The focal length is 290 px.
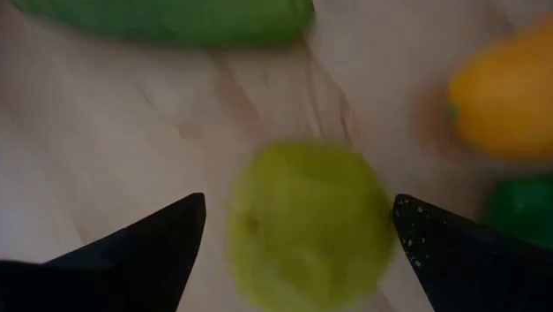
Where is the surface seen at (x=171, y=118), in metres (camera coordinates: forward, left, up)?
(0.179, 0.065, 0.023)

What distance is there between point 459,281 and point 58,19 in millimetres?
215

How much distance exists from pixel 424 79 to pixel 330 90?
53 mm

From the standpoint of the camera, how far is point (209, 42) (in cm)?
15.6

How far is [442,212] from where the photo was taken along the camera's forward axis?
0.285 feet

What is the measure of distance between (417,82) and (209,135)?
12.5 cm

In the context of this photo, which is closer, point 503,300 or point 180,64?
point 503,300

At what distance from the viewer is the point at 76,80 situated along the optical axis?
0.19m

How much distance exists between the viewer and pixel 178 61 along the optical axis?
179 mm

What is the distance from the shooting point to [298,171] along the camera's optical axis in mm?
118

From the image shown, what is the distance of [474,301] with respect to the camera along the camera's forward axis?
0.07m

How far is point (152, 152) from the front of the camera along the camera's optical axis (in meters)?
0.18

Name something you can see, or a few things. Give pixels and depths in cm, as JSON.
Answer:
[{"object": "pale green round fruit", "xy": [306, 229], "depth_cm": 11.0}]

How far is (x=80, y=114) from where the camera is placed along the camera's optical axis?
0.19m

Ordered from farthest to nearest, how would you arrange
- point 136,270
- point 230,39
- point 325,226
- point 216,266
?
point 216,266 → point 230,39 → point 325,226 → point 136,270

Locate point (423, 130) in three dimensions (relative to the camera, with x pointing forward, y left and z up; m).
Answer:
(0.159, -0.083, 0.014)

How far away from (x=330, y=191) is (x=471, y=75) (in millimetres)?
78

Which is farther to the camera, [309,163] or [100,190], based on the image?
[100,190]
